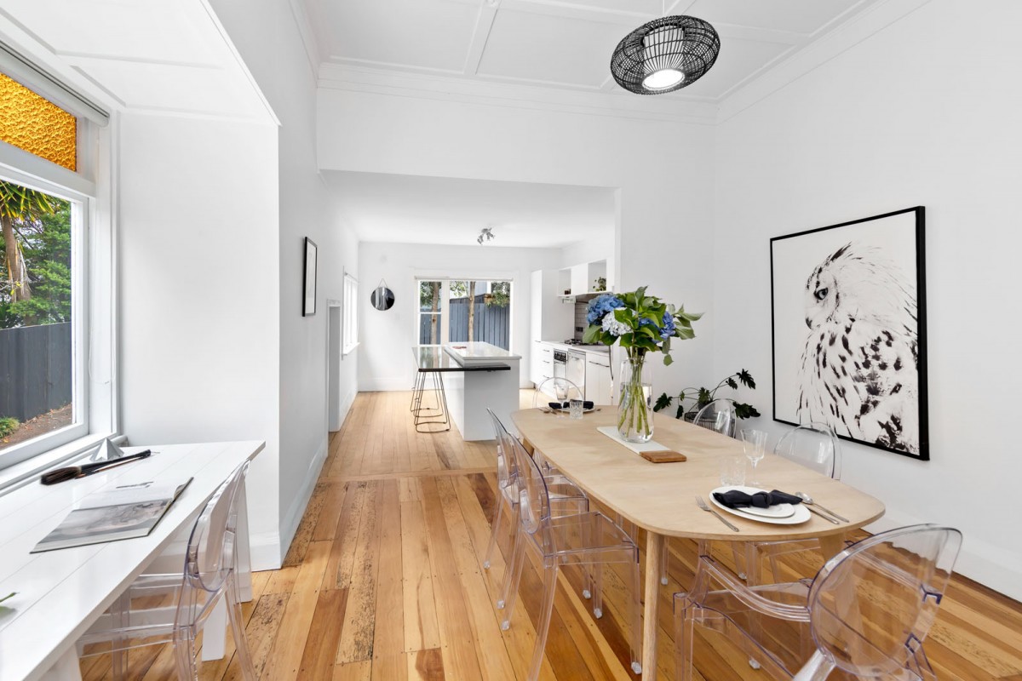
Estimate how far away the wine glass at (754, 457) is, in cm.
171.9
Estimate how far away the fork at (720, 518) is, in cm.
142.7
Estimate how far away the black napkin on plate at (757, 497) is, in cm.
141.7
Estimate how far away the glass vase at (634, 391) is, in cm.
209.6
